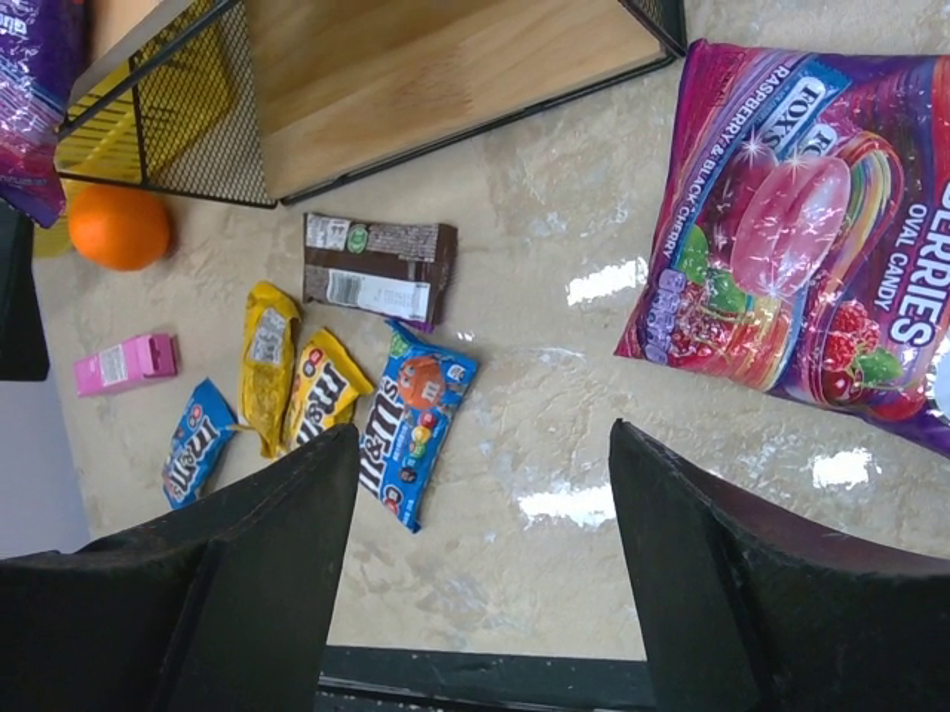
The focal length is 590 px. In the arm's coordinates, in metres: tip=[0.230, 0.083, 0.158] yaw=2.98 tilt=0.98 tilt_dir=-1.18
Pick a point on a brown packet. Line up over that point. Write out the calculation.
Brown packet: at (380, 267)
Spot straight below the gripper: (682, 381)
Gap right in the image ≈ -0.176 m
Gap up in the image ≈ 0.058 m
Image right, in the arm's axes = (cos(yaw), sin(yaw)) = (cos(2.98), sin(2.98)) = (-0.987, 0.161)
Image up, in the arm's axes = (-sin(yaw), cos(yaw)) = (-0.161, -0.987)
Move = gap right · image right + gap up · image up = -0.176 · (-0.987, 0.161) + 0.058 · (-0.161, -0.987) = (0.164, -0.086) m
Goal = tip + move = (0.230, 0.083) + (0.164, -0.086) = (0.394, -0.003) m
Distance to move = √(0.164² + (-0.086)²) = 0.185 m
Lined up already (within 0.02 m)? 0.185 ≥ 0.02, so no
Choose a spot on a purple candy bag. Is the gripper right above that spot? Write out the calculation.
Purple candy bag: at (40, 30)
Spot straight below the gripper: (682, 381)
Gap right in the image ≈ -0.157 m
Gap up in the image ≈ 0.127 m
Image right, in the arm's axes = (cos(yaw), sin(yaw)) = (cos(2.98), sin(2.98)) = (-0.987, 0.161)
Image up, in the arm's axes = (-sin(yaw), cos(yaw)) = (-0.161, -0.987)
Move = gap right · image right + gap up · image up = -0.157 · (-0.987, 0.161) + 0.127 · (-0.161, -0.987) = (0.135, -0.151) m
Goal = tip + move = (0.230, 0.083) + (0.135, -0.151) = (0.365, -0.068) m
Distance to move = √(0.135² + (-0.151)²) = 0.203 m
Lined up (within 0.02 m)? 0.203 ≥ 0.02, so no
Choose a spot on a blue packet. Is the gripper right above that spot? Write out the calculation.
Blue packet: at (426, 378)
Spot straight below the gripper: (682, 381)
Gap right in the image ≈ -0.139 m
Gap up in the image ≈ -0.006 m
Image right, in the arm's axes = (cos(yaw), sin(yaw)) = (cos(2.98), sin(2.98)) = (-0.987, 0.161)
Image up, in the arm's axes = (-sin(yaw), cos(yaw)) = (-0.161, -0.987)
Move = gap right · image right + gap up · image up = -0.139 · (-0.987, 0.161) + (-0.006) · (-0.161, -0.987) = (0.138, -0.016) m
Goal = tip + move = (0.230, 0.083) + (0.138, -0.016) = (0.368, 0.067) m
Distance to move = √(0.138² + (-0.016)²) = 0.139 m
Lined up (within 0.02 m)? 0.139 ≥ 0.02, so no
